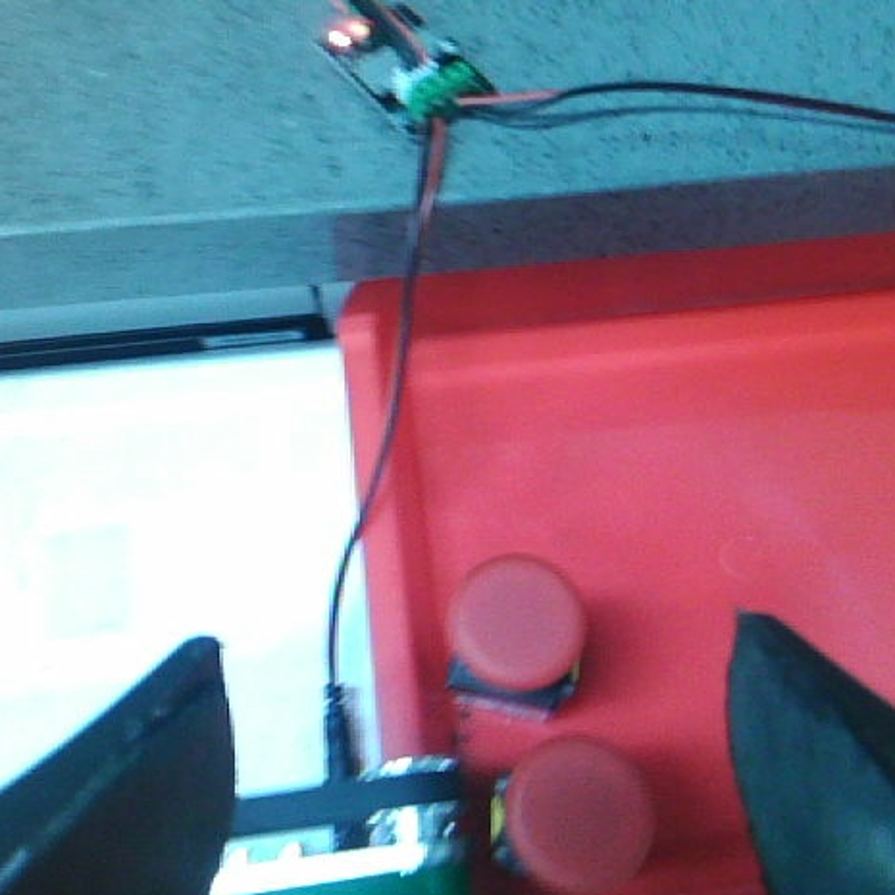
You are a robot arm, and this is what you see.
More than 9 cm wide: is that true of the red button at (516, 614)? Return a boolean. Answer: false
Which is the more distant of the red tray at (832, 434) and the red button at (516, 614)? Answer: the red tray
